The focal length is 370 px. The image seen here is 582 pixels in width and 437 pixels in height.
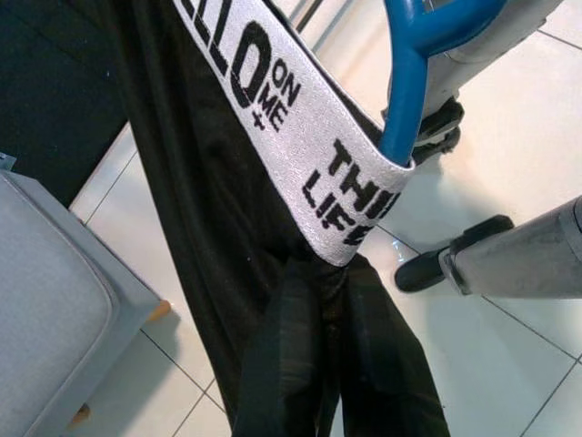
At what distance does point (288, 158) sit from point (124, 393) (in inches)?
37.54

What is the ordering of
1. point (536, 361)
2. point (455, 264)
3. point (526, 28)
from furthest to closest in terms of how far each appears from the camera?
point (536, 361)
point (455, 264)
point (526, 28)

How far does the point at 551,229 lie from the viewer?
10.71 inches

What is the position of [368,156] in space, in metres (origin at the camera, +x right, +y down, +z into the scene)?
(0.013, -0.011, 0.066)

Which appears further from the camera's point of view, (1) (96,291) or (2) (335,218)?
(1) (96,291)

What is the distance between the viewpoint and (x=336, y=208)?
0.075 m

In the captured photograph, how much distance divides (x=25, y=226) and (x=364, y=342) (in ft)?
2.292

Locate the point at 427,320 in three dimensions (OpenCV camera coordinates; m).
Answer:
(0.257, 0.196, 0.712)

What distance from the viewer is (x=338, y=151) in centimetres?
7.1

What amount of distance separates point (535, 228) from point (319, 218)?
283 millimetres

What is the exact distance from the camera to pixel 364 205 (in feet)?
0.233

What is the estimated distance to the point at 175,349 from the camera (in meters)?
0.834

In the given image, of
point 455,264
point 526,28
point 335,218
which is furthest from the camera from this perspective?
point 455,264

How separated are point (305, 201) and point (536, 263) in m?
0.289

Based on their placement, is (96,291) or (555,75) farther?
(555,75)

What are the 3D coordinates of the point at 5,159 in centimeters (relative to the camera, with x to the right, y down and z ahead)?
(-77.1, -15.6, 98.0)

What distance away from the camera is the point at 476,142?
2.409ft

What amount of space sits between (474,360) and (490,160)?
1.258 feet

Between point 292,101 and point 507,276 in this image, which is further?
point 507,276

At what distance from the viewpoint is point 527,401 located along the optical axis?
656 millimetres

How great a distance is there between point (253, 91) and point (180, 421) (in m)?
0.891

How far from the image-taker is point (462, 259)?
0.435m

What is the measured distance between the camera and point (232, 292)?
0.115 m
